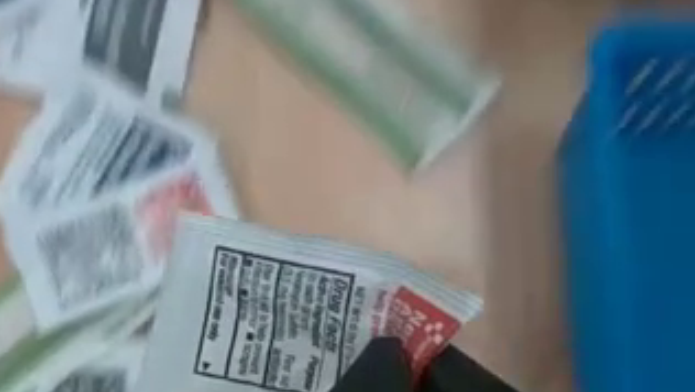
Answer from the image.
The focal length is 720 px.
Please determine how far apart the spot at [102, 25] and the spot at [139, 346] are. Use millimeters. ~93 mm
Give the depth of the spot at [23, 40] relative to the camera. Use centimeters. I'd say 20.6 cm.
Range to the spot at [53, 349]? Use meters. It's roughly 0.194 m from the lens.
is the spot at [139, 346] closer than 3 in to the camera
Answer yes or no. No
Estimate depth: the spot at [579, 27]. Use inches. 8.6 in from the camera.
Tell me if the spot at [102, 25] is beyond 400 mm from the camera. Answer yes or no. No
